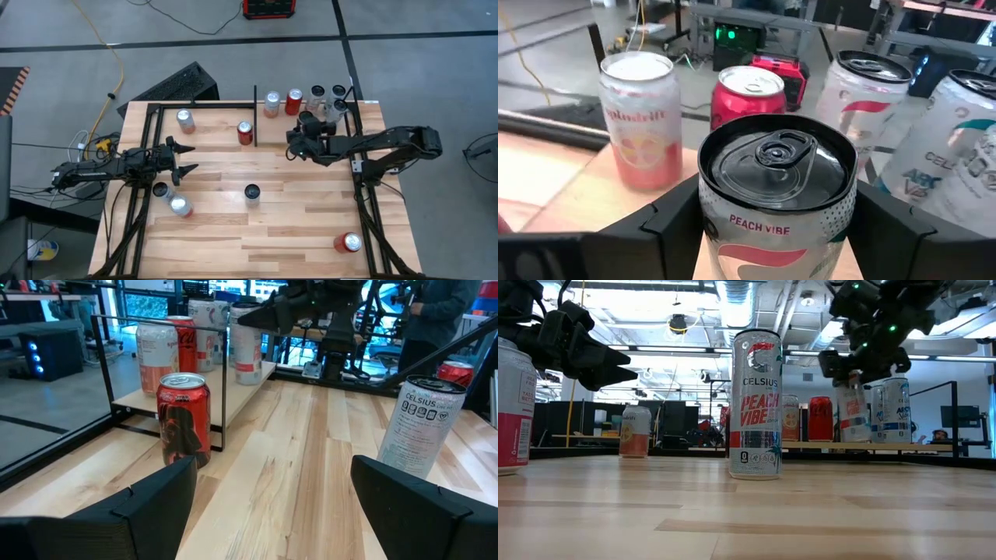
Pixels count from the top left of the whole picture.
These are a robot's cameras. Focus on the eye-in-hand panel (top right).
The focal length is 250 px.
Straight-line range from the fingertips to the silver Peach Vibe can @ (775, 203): 3.6 cm.
